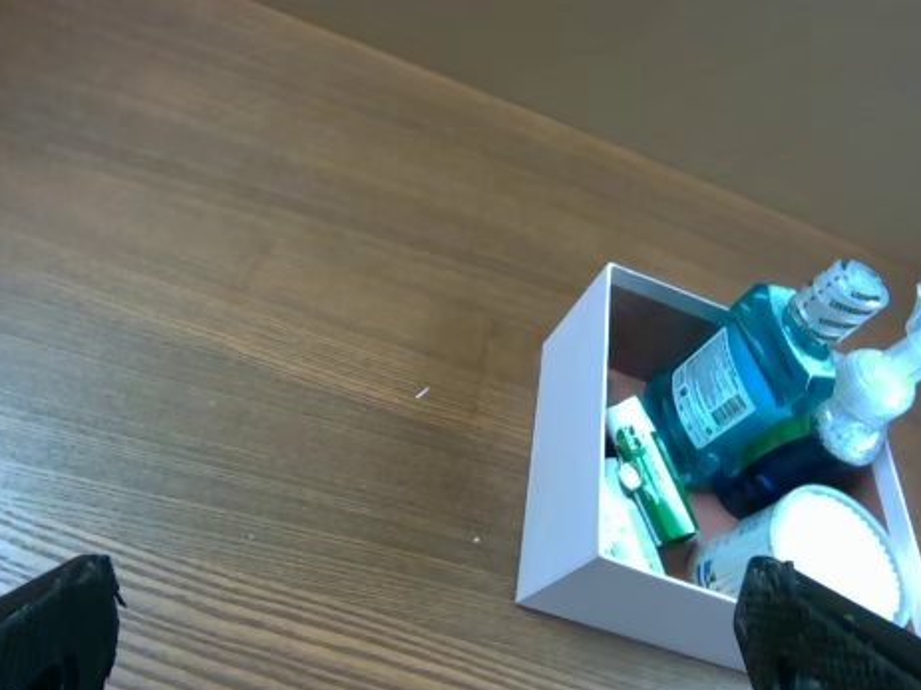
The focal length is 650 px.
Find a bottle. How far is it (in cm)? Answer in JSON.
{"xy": [754, 378], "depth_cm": 35.9}
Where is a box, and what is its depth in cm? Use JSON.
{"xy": [635, 327], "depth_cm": 43.5}
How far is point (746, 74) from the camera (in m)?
0.577
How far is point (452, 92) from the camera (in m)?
0.617
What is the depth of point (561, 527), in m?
0.332
